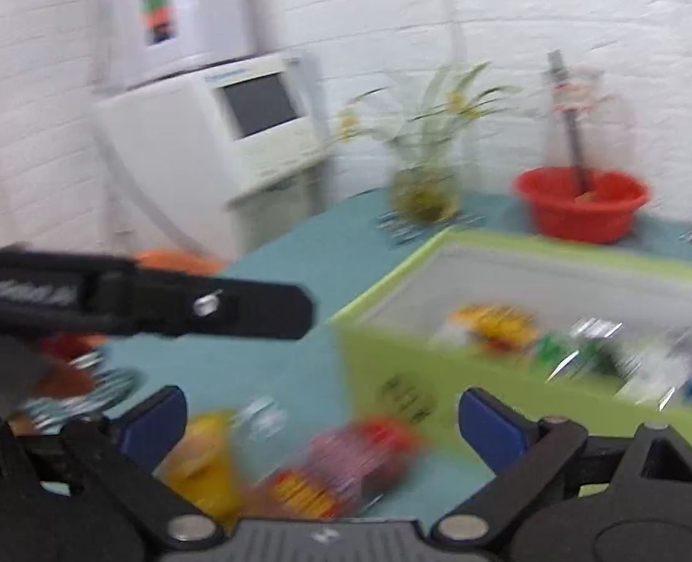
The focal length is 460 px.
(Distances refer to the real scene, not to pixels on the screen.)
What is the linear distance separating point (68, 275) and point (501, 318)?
30.4 cm

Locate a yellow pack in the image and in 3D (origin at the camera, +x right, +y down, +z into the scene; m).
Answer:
(203,458), at (-0.086, 0.108, 0.260)

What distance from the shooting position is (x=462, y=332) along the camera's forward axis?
35.4 cm

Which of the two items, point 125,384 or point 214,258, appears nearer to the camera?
point 125,384

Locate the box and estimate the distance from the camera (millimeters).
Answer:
[439, 364], 255 millimeters

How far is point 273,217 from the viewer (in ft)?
2.830

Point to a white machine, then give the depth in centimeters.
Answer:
[246,126], 73.5 centimeters

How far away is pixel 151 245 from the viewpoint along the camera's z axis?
0.993 m

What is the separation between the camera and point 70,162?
94.6cm

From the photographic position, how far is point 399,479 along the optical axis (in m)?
0.274

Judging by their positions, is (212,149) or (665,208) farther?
(212,149)

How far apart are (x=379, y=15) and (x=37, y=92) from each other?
0.778 meters

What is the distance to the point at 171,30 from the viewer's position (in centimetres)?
68.6

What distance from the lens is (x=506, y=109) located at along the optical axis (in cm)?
65.5

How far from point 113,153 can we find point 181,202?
258 mm

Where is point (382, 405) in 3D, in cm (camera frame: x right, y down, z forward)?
(2.5, 8.3, 30.4)

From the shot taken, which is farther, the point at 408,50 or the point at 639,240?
the point at 408,50

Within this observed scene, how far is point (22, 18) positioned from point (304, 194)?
803mm

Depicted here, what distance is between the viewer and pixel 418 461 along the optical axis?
29.0cm

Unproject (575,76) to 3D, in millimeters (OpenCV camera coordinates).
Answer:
(296, -260, 502)

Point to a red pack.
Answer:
(351,458)
